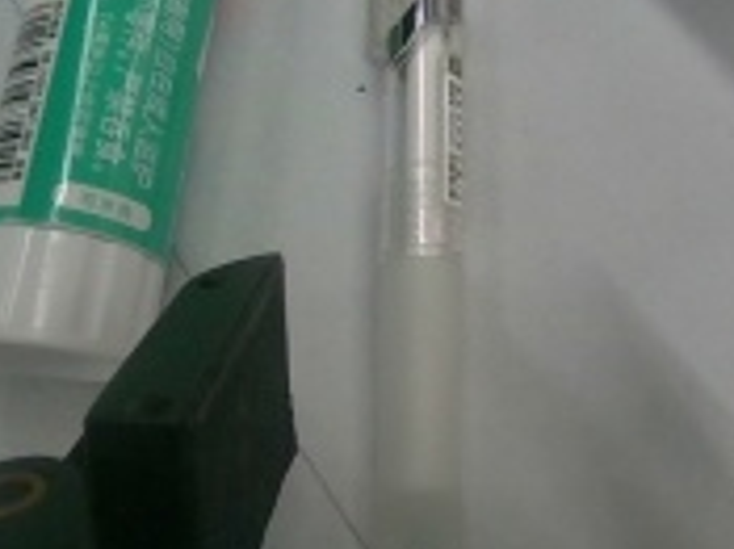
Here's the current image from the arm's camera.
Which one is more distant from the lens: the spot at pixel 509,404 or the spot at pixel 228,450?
the spot at pixel 509,404
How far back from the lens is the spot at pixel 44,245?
4.4 inches
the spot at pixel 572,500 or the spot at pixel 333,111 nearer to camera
the spot at pixel 572,500
